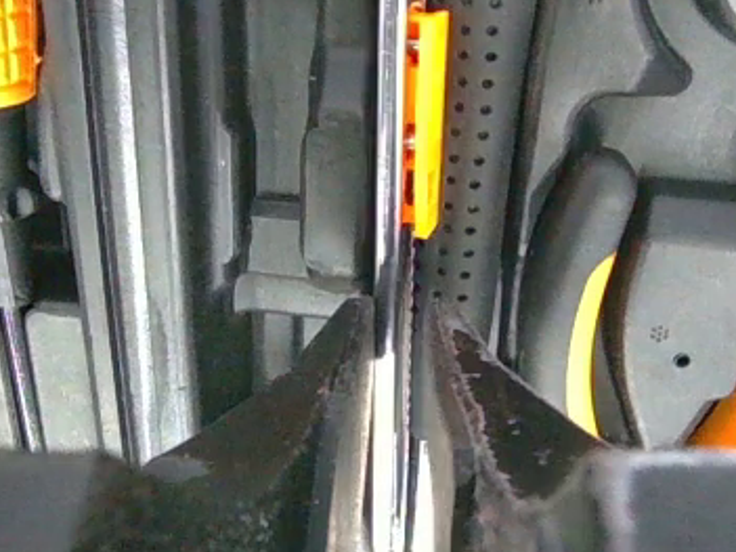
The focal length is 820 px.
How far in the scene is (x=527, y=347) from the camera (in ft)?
0.505

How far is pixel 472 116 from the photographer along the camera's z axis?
13.6cm

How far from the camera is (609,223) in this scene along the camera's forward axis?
138 millimetres

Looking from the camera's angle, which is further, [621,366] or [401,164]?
[621,366]

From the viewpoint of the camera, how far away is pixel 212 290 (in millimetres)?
155

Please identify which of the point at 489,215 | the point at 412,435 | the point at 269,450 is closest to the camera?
the point at 269,450

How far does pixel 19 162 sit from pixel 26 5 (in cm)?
3.0

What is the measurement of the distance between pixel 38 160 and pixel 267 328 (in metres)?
0.055

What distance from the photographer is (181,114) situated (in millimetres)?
134

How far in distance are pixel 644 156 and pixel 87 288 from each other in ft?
0.349

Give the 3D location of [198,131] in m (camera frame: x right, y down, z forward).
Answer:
(-0.028, -0.024, 0.137)

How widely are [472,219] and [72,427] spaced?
0.097 metres

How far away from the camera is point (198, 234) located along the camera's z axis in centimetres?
14.6

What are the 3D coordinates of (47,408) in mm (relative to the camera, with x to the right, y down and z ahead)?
(-67, 28, 177)

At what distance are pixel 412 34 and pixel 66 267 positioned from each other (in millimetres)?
85

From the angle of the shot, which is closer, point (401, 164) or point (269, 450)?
point (269, 450)

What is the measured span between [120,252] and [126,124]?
2.5 cm

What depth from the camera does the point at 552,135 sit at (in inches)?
5.46

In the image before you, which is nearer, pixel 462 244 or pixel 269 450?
pixel 269 450

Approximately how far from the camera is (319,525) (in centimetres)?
7.5

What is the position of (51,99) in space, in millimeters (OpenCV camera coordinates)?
(-55, -31, 142)

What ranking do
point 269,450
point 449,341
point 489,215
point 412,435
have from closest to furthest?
point 269,450
point 449,341
point 489,215
point 412,435

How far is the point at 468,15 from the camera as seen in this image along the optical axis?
128 mm
